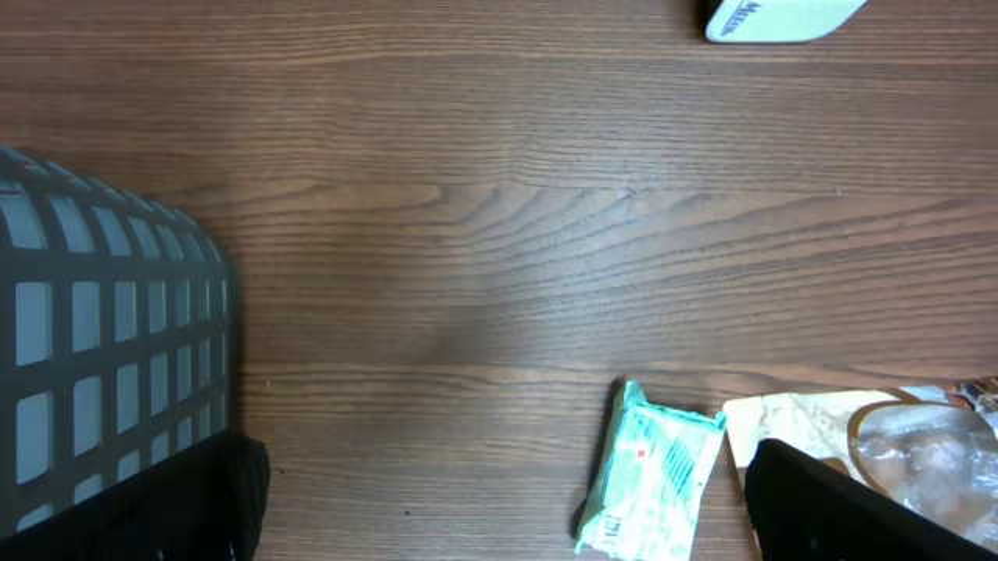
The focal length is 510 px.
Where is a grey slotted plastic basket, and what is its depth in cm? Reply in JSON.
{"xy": [119, 303], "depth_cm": 19.6}
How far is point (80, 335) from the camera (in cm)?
17.4
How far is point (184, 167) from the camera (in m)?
0.338
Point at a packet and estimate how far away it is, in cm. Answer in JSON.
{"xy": [663, 441], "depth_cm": 32.5}
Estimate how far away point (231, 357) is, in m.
0.321
